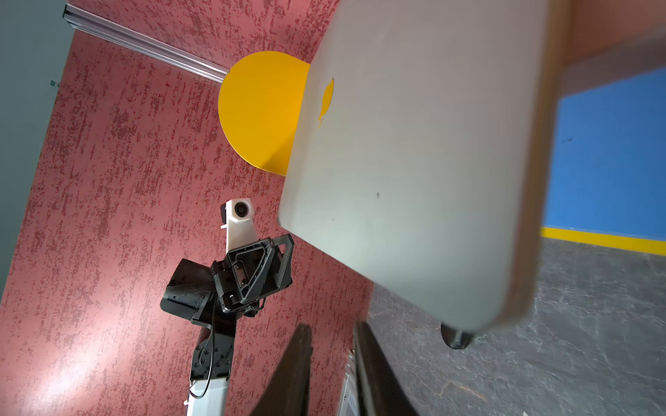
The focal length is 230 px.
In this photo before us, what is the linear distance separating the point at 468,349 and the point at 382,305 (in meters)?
0.294

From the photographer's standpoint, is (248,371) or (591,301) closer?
(591,301)

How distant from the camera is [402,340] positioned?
2.053 ft

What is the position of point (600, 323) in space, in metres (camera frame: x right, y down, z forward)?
(0.363, 0.150, 0.310)

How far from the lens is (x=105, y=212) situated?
1.989ft

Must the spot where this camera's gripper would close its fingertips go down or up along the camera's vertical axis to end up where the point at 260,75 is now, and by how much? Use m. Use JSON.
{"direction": "up", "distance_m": 0.263}

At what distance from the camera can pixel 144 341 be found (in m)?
0.641

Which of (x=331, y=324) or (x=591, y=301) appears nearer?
(x=591, y=301)

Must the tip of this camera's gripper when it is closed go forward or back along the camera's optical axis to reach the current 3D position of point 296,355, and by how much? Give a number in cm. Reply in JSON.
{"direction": "back", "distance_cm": 2.0}

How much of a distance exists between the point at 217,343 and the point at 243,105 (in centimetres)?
35.9

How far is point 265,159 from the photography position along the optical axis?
0.419 m

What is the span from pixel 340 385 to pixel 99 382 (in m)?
0.704

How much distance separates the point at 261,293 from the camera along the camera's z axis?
30.6 cm

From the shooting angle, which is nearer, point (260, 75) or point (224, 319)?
point (224, 319)

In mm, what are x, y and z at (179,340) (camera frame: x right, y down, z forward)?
(-429, 368, 669)

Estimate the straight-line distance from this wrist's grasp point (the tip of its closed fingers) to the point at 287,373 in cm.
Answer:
3.0

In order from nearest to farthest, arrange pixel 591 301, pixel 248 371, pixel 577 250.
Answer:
pixel 591 301 < pixel 577 250 < pixel 248 371

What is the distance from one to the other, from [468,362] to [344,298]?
438mm

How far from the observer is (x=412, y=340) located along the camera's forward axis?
59.2cm

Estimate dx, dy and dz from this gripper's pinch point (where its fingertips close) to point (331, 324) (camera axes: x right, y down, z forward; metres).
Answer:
(0.010, 0.347, 0.727)

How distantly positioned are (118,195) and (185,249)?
0.210m

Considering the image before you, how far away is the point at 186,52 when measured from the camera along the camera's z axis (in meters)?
0.631

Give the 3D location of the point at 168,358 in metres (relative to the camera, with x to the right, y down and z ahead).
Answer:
(-0.455, 0.410, 0.661)

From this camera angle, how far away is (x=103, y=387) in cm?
61.4

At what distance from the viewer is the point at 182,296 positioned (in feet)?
1.127

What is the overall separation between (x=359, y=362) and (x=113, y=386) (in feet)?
2.929

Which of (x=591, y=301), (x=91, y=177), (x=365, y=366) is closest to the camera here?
(x=365, y=366)
